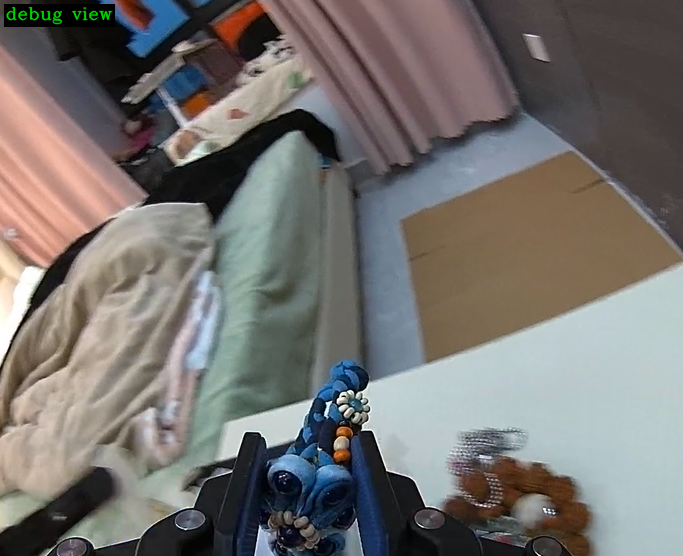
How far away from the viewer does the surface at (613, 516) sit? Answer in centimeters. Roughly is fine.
14 cm
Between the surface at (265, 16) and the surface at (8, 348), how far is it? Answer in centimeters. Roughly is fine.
158 cm
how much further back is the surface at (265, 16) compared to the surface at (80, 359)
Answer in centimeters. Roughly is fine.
90 cm
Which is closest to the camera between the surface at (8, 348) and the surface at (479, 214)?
the surface at (8, 348)
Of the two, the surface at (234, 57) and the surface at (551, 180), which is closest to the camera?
the surface at (551, 180)
